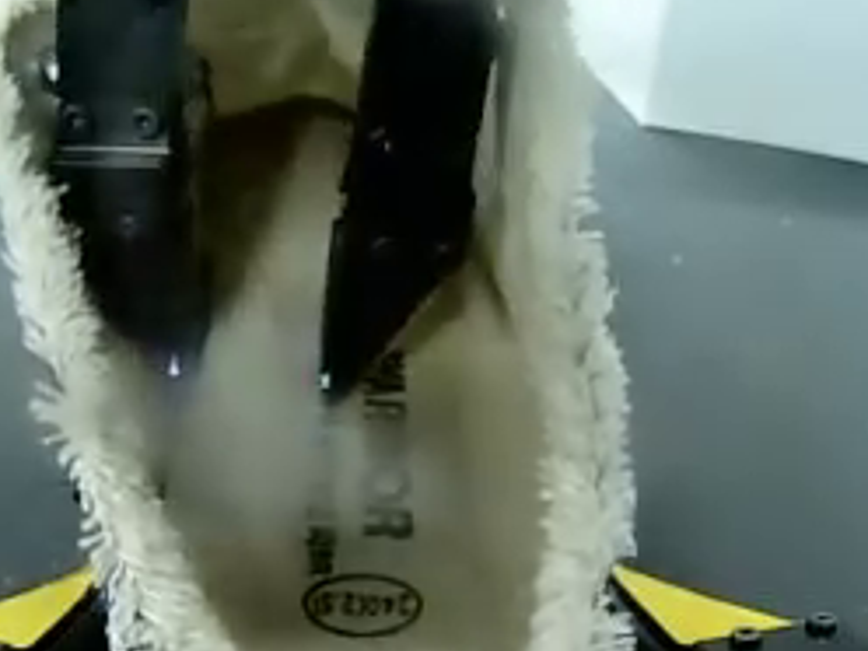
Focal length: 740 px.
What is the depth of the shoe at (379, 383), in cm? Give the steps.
True span ≈ 7.8 cm
Edge pixels: (60, 457), (605, 331)
Apparent span = sqrt((605 - 60)^2 + (457 - 331)^2) = 559 px
Distance from the camera = focal length * true span / apparent span = 740 * 7.8 / 559 = 10.3 cm
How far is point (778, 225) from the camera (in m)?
0.272
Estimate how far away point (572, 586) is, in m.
0.085
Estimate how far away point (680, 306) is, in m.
0.217
